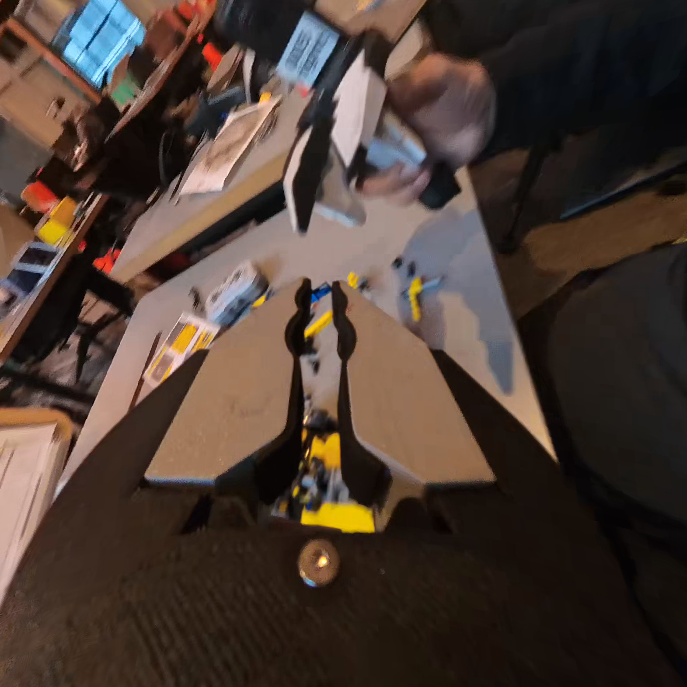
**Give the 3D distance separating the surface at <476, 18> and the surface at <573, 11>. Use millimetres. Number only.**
590

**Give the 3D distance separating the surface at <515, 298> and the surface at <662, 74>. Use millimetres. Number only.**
812

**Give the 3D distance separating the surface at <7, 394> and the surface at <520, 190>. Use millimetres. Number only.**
4334

